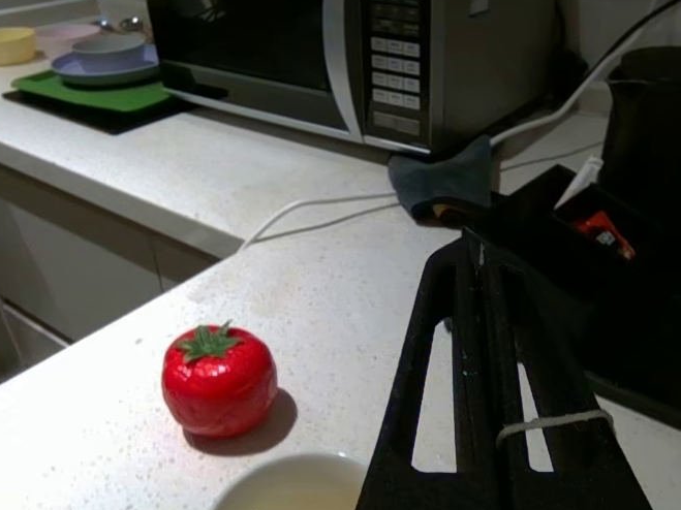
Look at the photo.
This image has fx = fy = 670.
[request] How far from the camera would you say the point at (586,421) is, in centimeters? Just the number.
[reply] 8.6
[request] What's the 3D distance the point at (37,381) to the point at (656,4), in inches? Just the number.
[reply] 34.5
